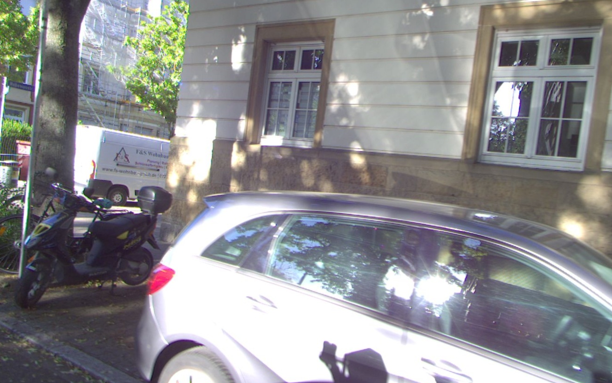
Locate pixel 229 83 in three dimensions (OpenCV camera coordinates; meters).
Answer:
(-1.38, -1.87, 8.38)

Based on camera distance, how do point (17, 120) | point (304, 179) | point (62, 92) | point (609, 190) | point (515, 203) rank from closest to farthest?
1. point (609, 190)
2. point (515, 203)
3. point (62, 92)
4. point (304, 179)
5. point (17, 120)

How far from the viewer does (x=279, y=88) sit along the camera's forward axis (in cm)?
808

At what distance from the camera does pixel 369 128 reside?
6842 mm

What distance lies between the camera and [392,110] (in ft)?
21.7

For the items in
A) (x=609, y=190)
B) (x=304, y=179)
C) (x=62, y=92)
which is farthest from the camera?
(x=304, y=179)

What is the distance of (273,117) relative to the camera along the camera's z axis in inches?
320

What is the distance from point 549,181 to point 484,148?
971 millimetres

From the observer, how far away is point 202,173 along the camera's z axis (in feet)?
28.0

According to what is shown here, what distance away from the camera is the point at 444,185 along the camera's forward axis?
6113mm

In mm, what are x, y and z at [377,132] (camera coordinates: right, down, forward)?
(1058, -827, 6738)

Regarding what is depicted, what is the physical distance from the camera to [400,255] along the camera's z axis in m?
2.13

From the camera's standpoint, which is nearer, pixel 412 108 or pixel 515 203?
pixel 515 203

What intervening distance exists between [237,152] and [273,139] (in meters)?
0.67

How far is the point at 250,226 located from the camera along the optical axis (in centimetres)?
263

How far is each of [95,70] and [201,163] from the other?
88.3 ft

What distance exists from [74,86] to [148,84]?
22.3 meters

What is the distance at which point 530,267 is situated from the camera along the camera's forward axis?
72.9 inches

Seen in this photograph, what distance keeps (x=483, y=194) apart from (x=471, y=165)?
40 centimetres

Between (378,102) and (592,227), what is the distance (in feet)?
10.4

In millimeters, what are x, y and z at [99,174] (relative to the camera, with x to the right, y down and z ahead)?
(-6589, -515, 14954)

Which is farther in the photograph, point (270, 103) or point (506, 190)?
point (270, 103)

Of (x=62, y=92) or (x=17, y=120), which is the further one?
(x=17, y=120)
